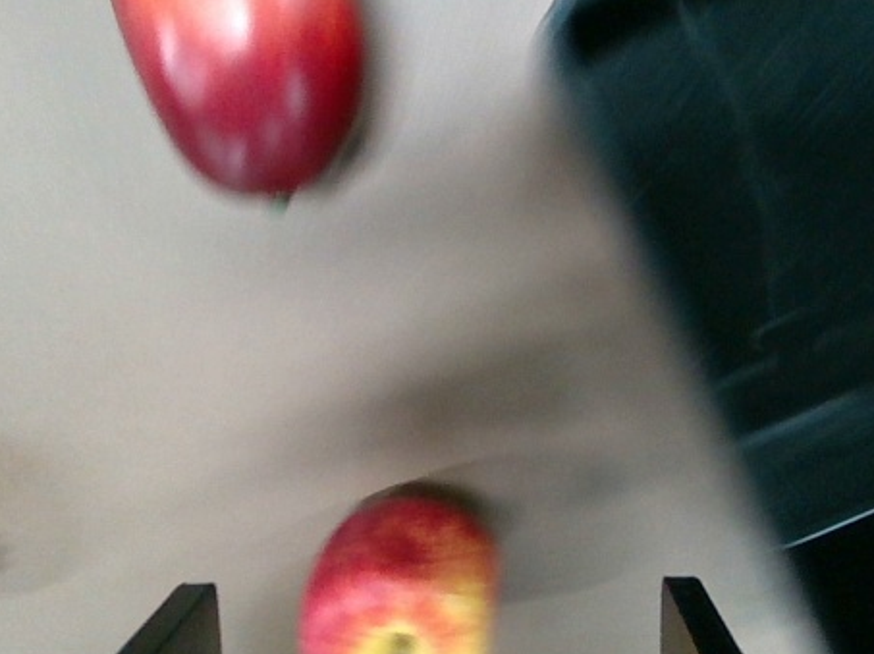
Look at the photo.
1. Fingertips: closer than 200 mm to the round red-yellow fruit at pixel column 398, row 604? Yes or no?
Yes.
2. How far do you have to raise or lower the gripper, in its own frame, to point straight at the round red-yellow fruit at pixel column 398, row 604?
Down: 39 mm.
